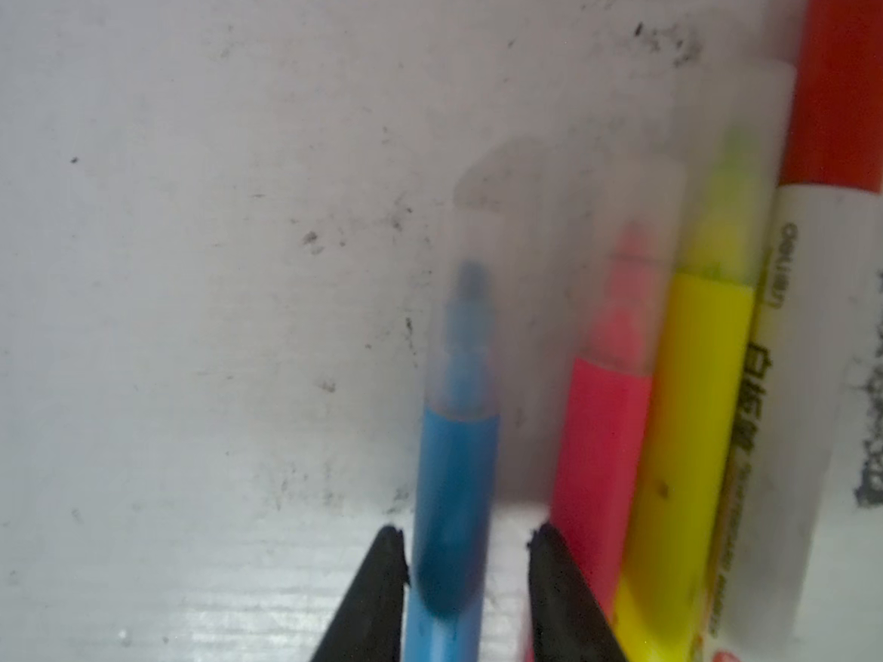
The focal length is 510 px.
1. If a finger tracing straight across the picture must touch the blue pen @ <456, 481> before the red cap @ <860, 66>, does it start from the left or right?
left
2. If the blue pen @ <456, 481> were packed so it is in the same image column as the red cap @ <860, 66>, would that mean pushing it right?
yes
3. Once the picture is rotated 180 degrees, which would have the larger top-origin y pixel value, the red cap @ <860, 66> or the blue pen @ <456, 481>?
the red cap
